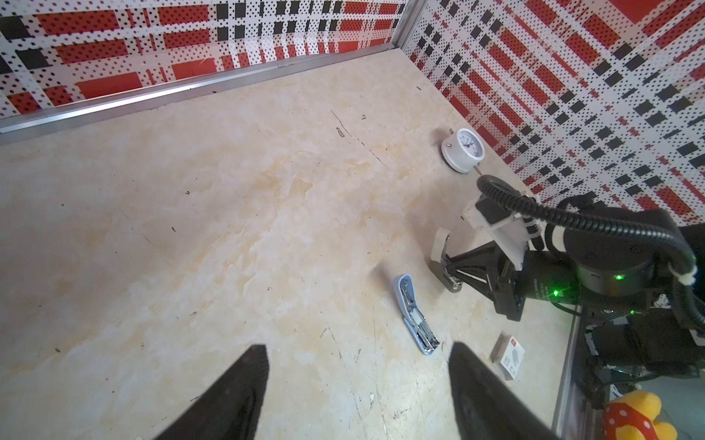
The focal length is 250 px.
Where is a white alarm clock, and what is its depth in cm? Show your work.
Pixel: (463, 145)
Endpoints: (451, 135), (476, 164)
Size in the image = √((476 − 451)² + (164 − 135)²) = 38 px
Physical size ≈ 7.9 cm
Distance = focal length × physical size / size in the image = 250 × 7.9 / 38 = 52.0 cm
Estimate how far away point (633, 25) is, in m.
0.47
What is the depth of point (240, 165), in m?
0.36
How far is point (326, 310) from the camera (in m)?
0.32
